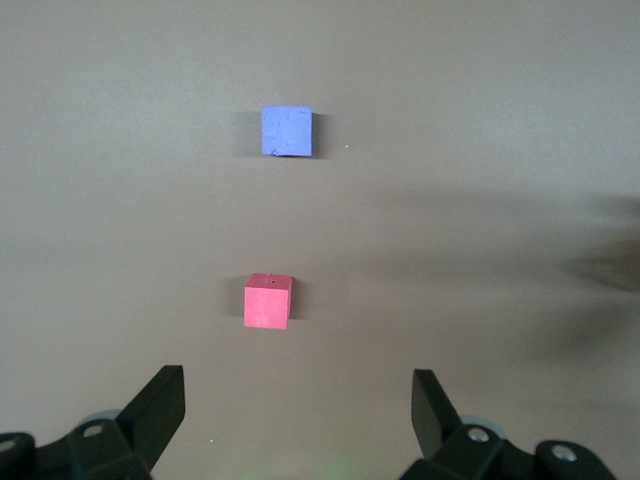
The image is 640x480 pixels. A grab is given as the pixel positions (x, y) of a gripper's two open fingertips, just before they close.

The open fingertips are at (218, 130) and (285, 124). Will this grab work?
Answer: No

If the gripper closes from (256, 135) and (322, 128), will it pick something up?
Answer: Yes

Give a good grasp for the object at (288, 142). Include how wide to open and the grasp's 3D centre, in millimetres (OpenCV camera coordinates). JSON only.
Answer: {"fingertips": [[257, 132], [319, 132]], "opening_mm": 82, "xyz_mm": [-46, -148, 513]}

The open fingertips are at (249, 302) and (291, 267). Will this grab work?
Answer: No

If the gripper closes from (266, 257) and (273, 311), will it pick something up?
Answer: No

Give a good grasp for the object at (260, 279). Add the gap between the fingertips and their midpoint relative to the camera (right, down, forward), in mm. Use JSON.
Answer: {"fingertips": [[241, 297], [296, 301]], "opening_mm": 80, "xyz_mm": [-79, 81, 566]}

